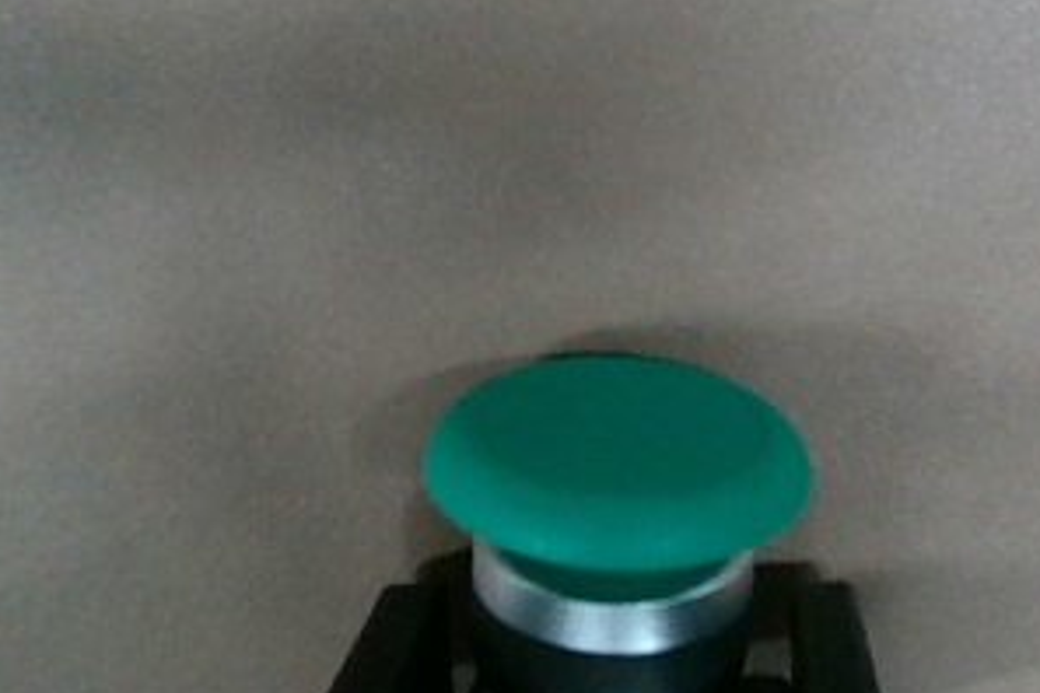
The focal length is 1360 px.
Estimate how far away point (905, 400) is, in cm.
15.2
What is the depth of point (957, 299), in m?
0.150
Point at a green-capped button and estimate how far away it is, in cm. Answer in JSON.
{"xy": [593, 460], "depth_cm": 13.1}
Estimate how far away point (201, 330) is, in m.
0.147
